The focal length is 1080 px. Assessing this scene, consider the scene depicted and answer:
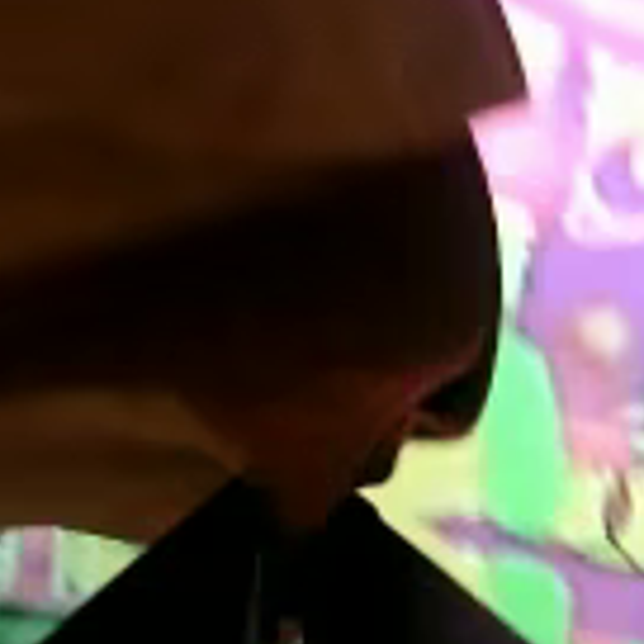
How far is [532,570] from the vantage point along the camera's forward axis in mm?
269

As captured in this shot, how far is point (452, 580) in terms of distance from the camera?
0.404ft

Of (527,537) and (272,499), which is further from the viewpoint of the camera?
(527,537)

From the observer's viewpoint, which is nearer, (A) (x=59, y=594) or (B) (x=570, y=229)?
(B) (x=570, y=229)

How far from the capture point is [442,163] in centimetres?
20.0

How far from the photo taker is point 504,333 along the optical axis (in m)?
0.23

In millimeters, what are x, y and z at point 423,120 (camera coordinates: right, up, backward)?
(18, 36, -196)

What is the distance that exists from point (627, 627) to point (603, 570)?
0.02 metres

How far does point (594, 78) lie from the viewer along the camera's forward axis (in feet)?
0.60

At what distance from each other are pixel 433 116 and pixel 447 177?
12mm

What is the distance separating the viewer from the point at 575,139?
0.632 ft

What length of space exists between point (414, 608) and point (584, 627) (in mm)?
177

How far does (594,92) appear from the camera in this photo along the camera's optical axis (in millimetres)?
186

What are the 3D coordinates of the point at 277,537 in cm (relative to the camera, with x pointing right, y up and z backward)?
(-0.6, -2.9, -14.5)

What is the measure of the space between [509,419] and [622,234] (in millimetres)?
56

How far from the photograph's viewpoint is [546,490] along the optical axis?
0.25 metres

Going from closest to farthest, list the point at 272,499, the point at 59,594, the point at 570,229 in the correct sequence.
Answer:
the point at 272,499
the point at 570,229
the point at 59,594

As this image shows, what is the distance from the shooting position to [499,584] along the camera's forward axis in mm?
276

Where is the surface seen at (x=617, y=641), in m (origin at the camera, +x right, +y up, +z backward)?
(0.074, -0.080, -0.274)

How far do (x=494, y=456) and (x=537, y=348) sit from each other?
0.118 ft

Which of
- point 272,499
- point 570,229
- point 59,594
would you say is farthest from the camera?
point 59,594
